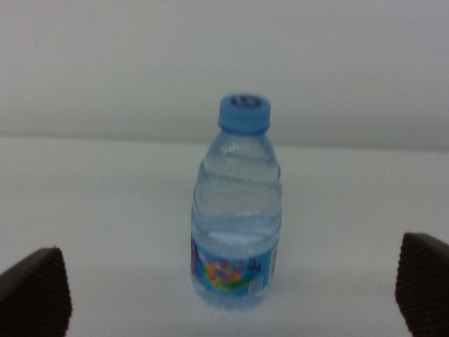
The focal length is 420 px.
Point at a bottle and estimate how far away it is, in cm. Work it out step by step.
Location: (221, 275)
Edge pixels: (236, 95), (236, 309)
Span in the image = 309 - 95 = 214 px
Actual span ~ 16.7 cm
Distance from the camera = focal length * actual span / span in the image = 420 * 16.7 / 214 = 32.8 cm
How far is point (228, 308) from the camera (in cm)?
33.7
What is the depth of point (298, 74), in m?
0.575
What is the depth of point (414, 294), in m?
0.107
